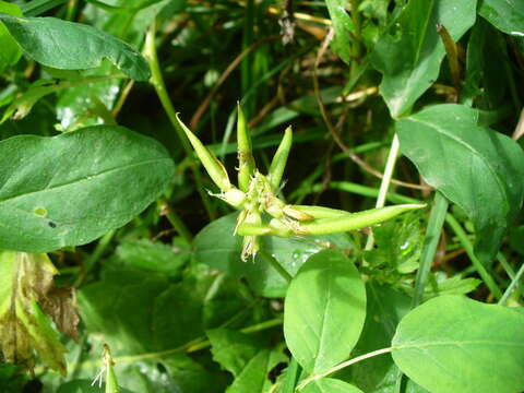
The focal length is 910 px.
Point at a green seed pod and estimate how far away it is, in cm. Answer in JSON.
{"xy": [354, 219], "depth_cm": 20.9}
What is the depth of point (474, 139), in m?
0.259
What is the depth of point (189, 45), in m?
0.358
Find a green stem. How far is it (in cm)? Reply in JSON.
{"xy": [173, 115], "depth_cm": 28.0}
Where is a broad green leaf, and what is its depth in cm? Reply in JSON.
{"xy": [259, 270], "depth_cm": 28.0}
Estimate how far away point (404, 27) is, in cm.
26.9
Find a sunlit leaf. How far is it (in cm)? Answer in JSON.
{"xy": [324, 311], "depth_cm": 23.5}
